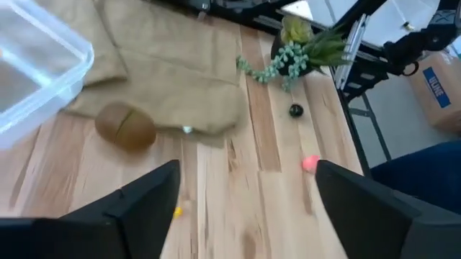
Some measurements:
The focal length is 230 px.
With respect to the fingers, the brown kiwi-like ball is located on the left.
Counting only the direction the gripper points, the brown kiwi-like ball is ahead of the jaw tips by 13.8 cm.
